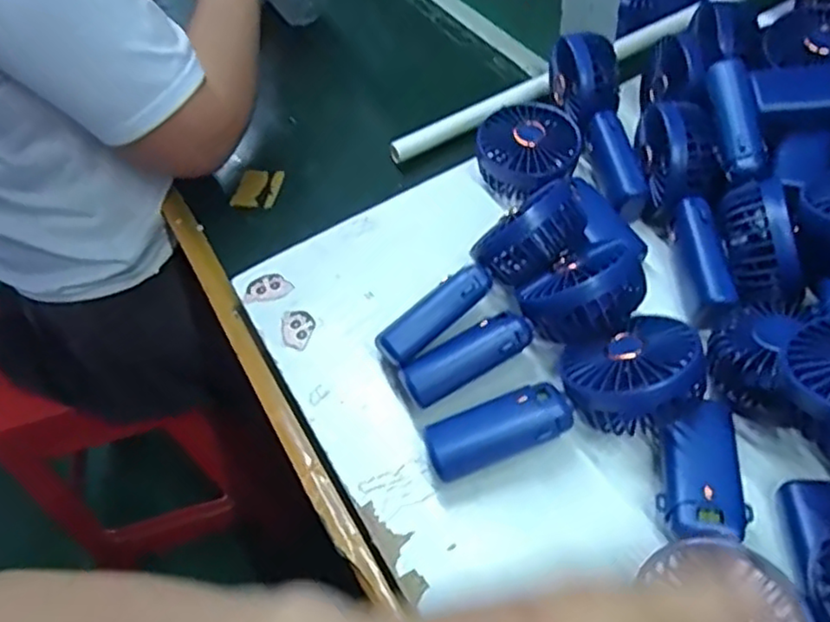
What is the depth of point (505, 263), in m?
0.463
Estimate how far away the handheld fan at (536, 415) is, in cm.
42.2
